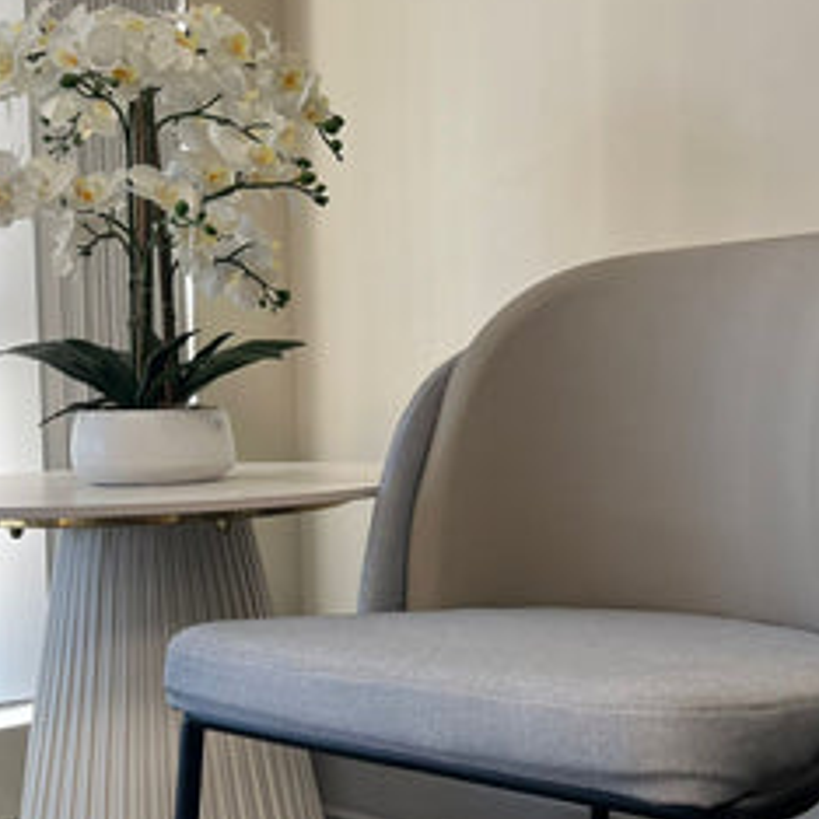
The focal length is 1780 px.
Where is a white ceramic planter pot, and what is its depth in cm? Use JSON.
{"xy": [152, 446], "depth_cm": 174.1}
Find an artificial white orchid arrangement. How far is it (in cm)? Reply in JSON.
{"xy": [141, 173], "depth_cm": 168.0}
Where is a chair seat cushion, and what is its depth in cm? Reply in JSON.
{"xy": [533, 694], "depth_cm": 130.9}
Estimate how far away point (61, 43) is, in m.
1.664
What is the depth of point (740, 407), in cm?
170.6
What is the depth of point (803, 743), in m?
1.291
